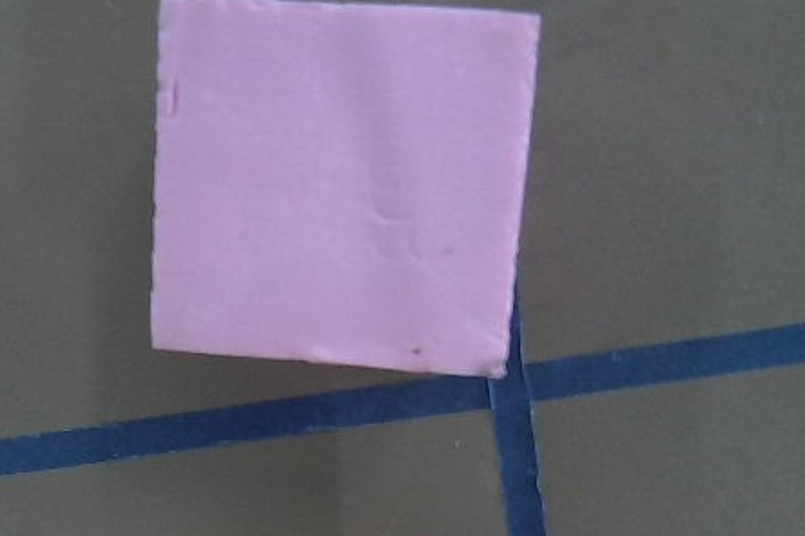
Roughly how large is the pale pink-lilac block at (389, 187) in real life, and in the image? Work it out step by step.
Actual span ≈ 6.2 cm
Opposite edges: (154, 174), (522, 195)
Apparent span = √((522 - 154)² + (195 - 174)²) = 369 px
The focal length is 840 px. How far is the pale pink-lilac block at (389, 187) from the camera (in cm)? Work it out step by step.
Depth = focal length × actual span / apparent span = 840 × 6.2 / 369 = 14.1 cm
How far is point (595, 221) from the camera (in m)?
0.198
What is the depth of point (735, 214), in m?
0.196
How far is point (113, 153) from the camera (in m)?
0.201
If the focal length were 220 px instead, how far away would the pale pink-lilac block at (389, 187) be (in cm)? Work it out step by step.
Depth = focal length × actual span / apparent span = 220 × 6.2 / 369 = 3.7 cm
